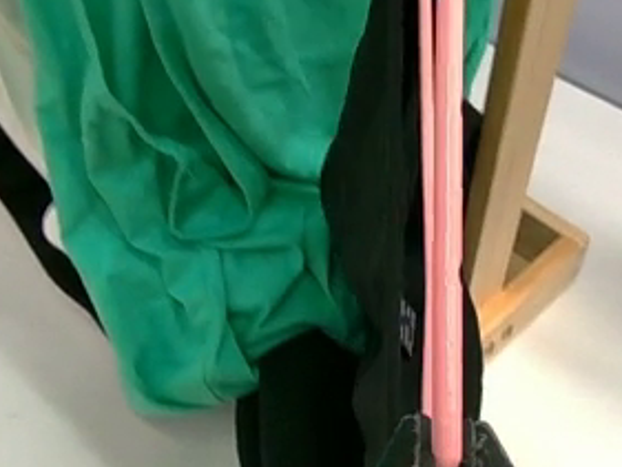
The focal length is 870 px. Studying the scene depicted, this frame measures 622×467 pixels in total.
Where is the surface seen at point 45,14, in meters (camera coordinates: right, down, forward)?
(-0.113, -0.094, 0.411)

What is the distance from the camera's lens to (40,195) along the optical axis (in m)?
0.55

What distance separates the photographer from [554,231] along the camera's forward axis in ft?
2.12

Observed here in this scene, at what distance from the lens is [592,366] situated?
619 mm

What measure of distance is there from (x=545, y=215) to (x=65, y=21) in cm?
38.6

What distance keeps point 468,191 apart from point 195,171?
0.514 feet

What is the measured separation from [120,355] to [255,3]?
20.0 cm

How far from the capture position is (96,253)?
18.53 inches

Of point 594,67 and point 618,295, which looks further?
point 594,67

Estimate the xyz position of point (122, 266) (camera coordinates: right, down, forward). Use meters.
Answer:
(-0.096, 0.019, 0.476)

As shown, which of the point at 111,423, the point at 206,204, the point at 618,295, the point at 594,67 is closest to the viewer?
the point at 206,204

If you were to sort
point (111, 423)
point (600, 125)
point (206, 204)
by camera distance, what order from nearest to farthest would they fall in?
1. point (206, 204)
2. point (111, 423)
3. point (600, 125)

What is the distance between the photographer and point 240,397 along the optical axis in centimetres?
54.5

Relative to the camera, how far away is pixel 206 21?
428 millimetres

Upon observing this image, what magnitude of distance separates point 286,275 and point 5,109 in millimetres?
174

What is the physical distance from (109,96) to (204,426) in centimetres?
24.6

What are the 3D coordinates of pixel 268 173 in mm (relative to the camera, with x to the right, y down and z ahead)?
(-21, -32, 496)

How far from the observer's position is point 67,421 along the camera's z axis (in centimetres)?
58.3

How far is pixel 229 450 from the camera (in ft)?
1.86

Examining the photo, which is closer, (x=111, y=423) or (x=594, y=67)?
(x=111, y=423)

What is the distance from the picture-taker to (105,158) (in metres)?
0.44

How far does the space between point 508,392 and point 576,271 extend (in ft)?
0.42
